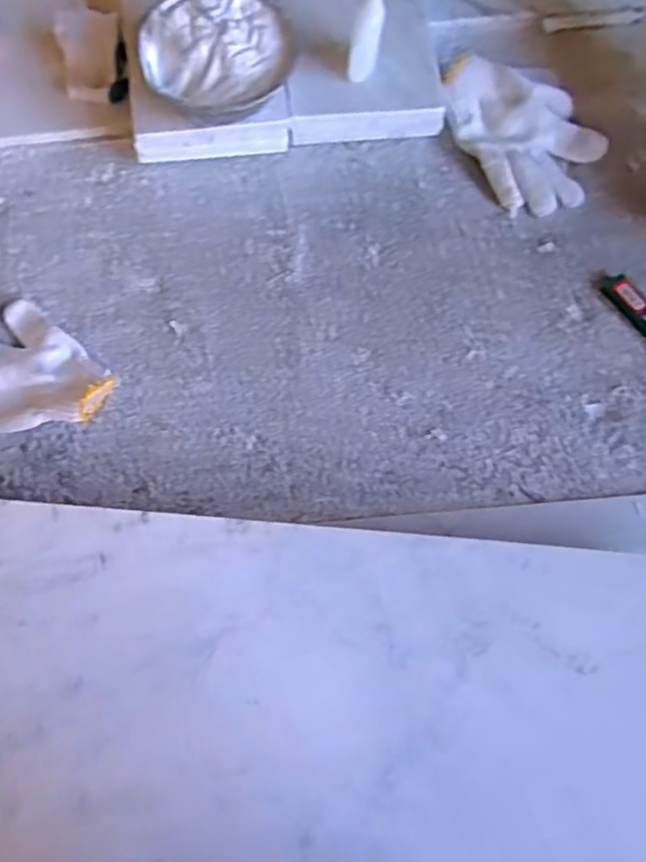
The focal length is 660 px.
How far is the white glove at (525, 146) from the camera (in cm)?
68.6
